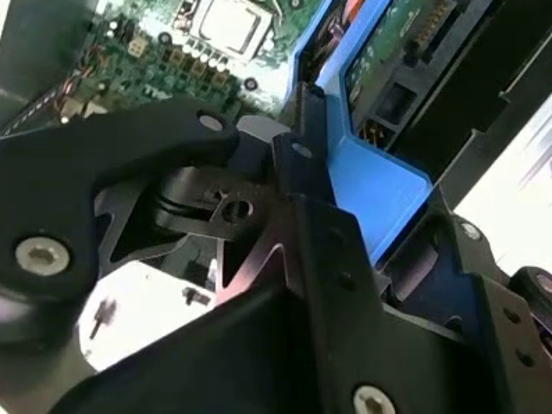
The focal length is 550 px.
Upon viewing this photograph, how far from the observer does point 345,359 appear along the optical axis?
0.229 feet

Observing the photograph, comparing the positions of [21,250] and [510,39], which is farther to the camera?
[510,39]

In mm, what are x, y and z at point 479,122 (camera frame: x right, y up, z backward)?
(50, 21, -131)

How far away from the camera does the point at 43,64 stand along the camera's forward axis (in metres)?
0.382

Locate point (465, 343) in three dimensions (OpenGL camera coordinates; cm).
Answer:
(3.2, -2.3, -9.2)

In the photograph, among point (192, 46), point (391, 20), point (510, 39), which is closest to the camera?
point (510, 39)

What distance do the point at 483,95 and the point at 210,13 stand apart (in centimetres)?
31.8

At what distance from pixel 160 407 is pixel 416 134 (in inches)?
3.70

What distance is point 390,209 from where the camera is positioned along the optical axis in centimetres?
13.0

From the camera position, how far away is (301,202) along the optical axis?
3.75 inches

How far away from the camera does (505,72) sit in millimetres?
124

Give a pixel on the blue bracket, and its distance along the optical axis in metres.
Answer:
(380, 174), 0.126 metres

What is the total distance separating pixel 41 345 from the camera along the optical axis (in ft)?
0.232

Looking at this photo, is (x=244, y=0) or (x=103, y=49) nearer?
(x=244, y=0)

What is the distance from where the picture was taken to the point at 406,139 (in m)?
0.134

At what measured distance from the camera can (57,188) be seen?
0.262ft

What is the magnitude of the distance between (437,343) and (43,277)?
0.059m

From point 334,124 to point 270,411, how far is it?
0.083m
